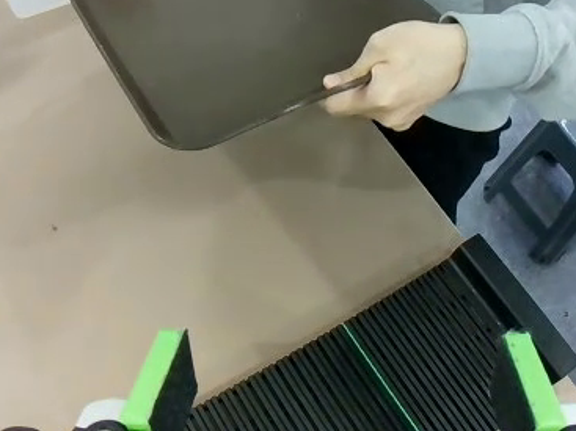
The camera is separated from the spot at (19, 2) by 0.749 m.
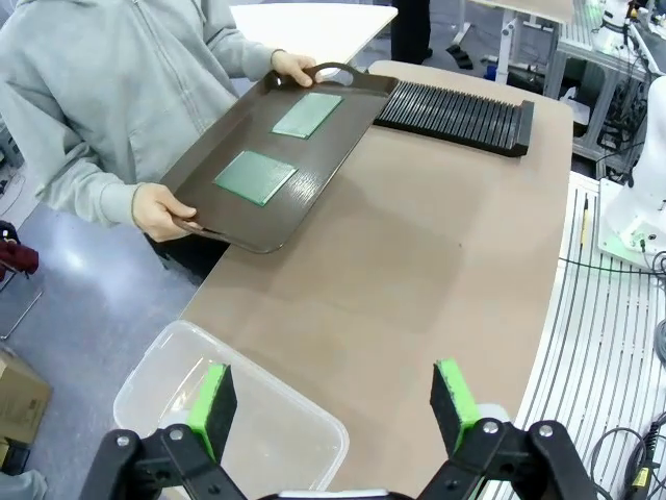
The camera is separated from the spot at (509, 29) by 1.352 m.
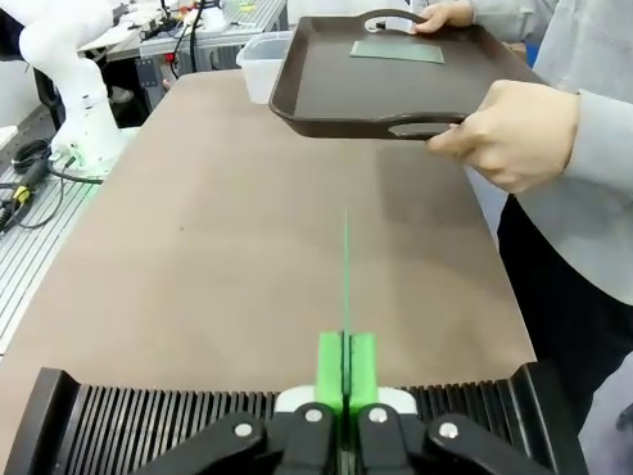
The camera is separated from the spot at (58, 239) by 0.838 m.
